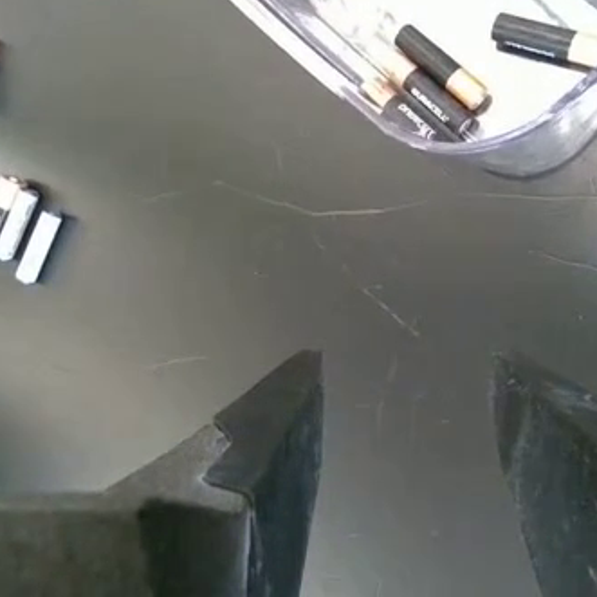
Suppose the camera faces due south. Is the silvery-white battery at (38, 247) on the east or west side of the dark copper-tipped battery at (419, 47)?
east

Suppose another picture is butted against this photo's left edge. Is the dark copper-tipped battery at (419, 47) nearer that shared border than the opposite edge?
no

